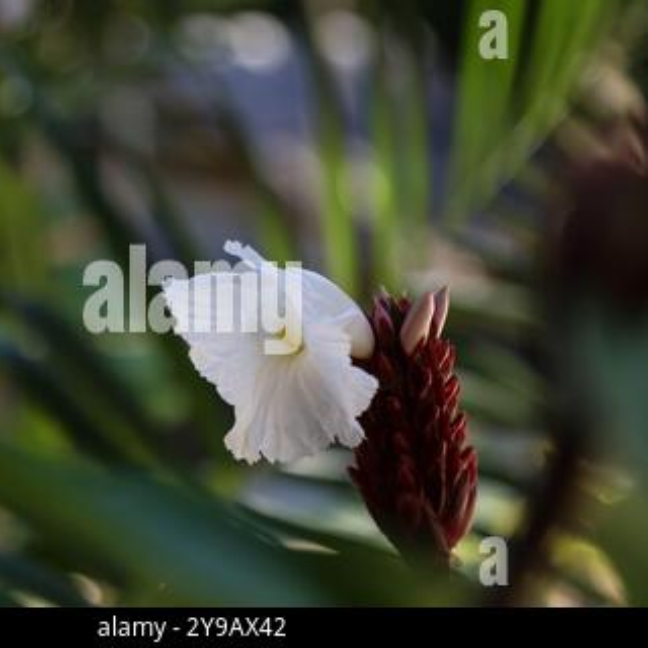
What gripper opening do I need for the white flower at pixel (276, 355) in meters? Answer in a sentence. The breadth of the white flower at pixel (276, 355) is about 0.070 m.
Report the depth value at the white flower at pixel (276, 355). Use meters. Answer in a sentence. Along the camera's viewing axis, the white flower at pixel (276, 355) is 0.682 m out.
